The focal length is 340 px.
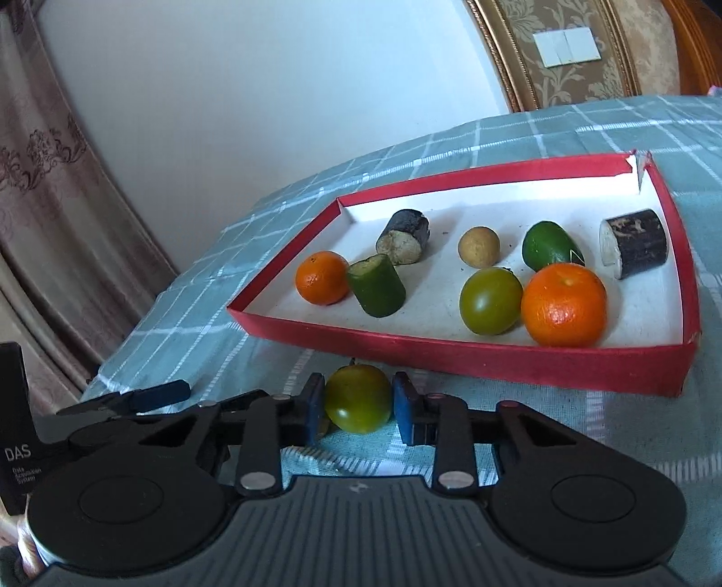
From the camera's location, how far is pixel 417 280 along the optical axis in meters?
0.241

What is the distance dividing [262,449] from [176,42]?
3.681 ft

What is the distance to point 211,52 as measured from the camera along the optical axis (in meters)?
0.693

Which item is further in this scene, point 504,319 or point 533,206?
point 533,206

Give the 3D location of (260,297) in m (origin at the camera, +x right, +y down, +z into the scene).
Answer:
(-0.089, -0.003, 0.301)

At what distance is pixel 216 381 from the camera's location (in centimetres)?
26.3

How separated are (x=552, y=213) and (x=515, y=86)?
0.614 metres

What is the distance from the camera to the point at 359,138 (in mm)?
832

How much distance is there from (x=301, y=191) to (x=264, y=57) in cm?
45.2

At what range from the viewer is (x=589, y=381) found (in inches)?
4.48

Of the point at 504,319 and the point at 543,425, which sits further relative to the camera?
the point at 504,319

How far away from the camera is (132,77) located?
2.379ft

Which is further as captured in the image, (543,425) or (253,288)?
(253,288)

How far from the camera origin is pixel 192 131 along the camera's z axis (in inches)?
33.46

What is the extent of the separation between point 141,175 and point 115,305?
45.8 cm

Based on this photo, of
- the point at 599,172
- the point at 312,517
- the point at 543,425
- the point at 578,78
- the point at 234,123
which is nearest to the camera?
the point at 312,517

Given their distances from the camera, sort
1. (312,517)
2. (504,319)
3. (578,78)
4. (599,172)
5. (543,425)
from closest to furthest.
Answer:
1. (312,517)
2. (543,425)
3. (504,319)
4. (599,172)
5. (578,78)

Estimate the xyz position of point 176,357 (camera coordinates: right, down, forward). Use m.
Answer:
(-0.204, 0.063, 0.337)

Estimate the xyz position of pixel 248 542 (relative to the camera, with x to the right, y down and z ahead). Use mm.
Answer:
(-17, 37, 40)

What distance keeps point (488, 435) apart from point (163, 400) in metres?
0.261

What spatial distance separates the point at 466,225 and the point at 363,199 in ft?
0.444

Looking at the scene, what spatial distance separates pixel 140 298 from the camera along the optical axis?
1022 millimetres

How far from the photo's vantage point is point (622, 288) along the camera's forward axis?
0.146 m
